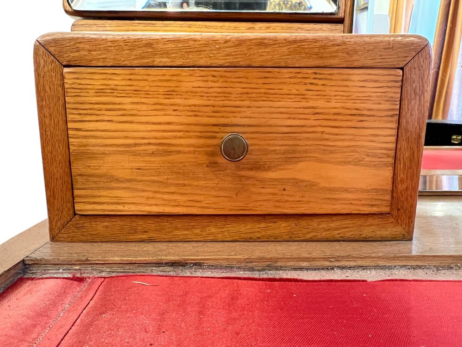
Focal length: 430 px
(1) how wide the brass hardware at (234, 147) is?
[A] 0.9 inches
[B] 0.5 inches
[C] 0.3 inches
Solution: [A] 0.9 inches
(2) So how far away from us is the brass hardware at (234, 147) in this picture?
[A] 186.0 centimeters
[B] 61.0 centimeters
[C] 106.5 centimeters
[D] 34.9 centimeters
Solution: [D] 34.9 centimeters
